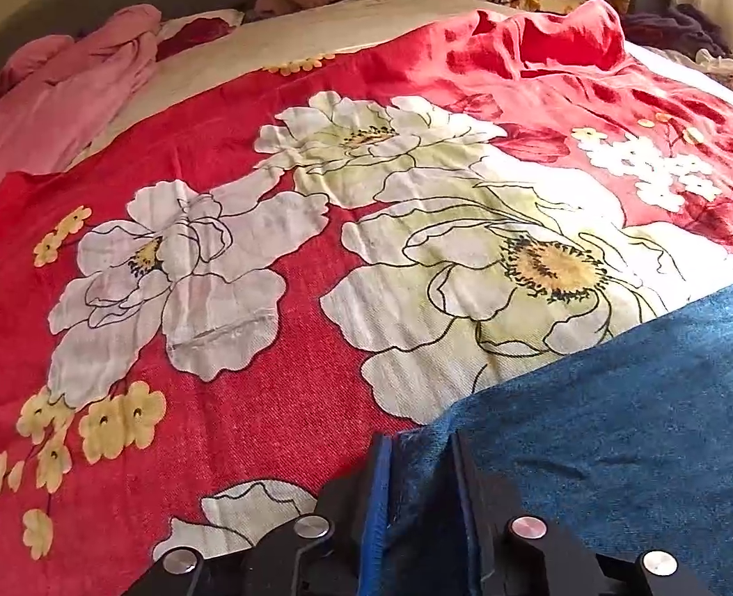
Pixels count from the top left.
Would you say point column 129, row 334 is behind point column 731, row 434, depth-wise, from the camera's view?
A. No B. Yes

B. Yes

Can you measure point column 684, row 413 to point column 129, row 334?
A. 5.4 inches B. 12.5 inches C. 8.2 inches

C. 8.2 inches

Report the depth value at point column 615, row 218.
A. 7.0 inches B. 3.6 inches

A. 7.0 inches

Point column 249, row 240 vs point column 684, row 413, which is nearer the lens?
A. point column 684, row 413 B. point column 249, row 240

A. point column 684, row 413

